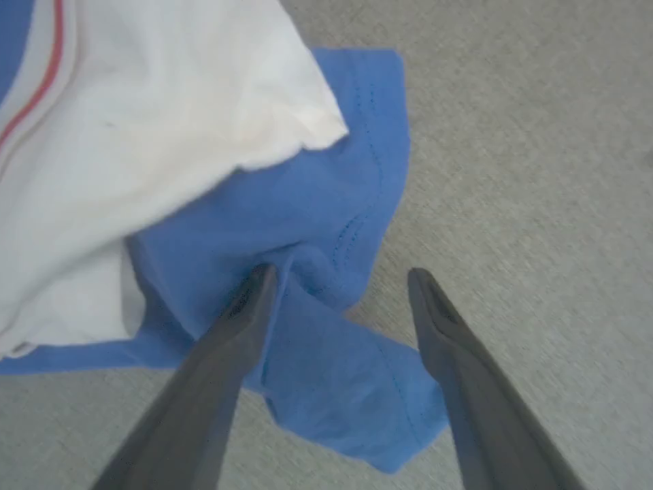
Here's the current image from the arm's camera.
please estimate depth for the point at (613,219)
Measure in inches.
Around 6 inches.
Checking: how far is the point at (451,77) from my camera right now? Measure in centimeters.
14 centimeters from the camera.
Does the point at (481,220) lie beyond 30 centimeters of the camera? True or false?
false
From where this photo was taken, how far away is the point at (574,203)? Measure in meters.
Maybe 0.15 meters.
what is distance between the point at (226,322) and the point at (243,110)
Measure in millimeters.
About 54 millimeters, straight-line.
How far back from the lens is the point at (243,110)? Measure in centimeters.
9 centimeters from the camera.
